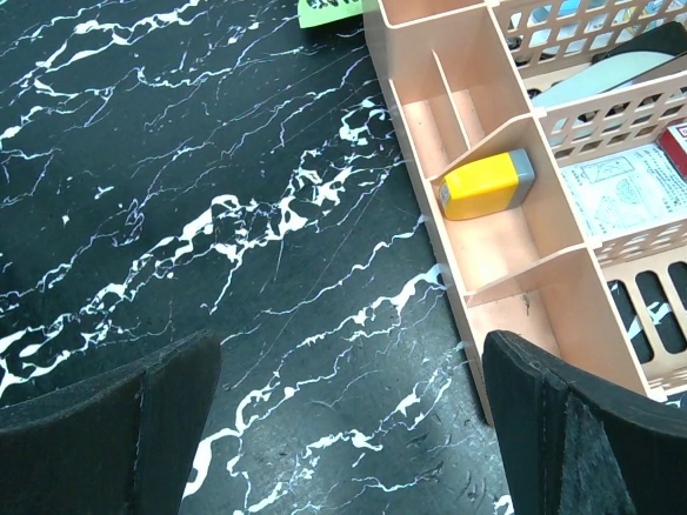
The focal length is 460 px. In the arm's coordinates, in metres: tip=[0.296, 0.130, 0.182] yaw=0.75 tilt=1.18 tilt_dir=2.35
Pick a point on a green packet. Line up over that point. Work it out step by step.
Green packet: pixel (314, 18)
Going straight down, the gripper lands at: (373, 385)
Gap right in the picture ≈ -0.045 m
Gap up in the picture ≈ 0.286 m
Picture right, in the arm's axes = (cos(yaw), sin(yaw)) = (cos(0.75), sin(0.75)) = (0.732, 0.682)
Picture up, in the arm's axes = (-sin(yaw), cos(yaw)) = (-0.682, 0.732)
Move = gap right * picture right + gap up * picture up = -0.045 * (0.732, 0.682) + 0.286 * (-0.682, 0.732) = (-0.228, 0.179) m
Target = tip + move = (0.296, 0.130) + (-0.228, 0.179) = (0.068, 0.309) m
Distance to move = sqrt((-0.228)^2 + 0.179^2) = 0.290 m
Lined up before the move (within 0.02 m)? 0.290 >= 0.02, so no
